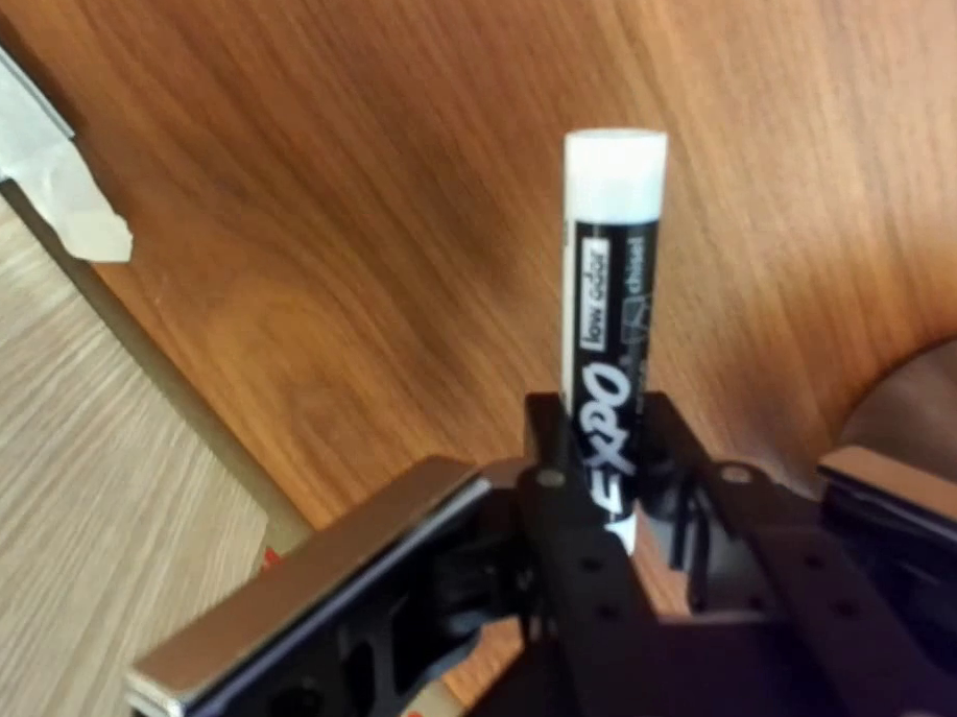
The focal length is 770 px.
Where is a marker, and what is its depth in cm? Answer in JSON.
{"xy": [612, 156], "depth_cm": 13.3}
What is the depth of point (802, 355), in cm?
21.9
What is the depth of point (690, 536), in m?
0.136
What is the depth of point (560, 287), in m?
0.209
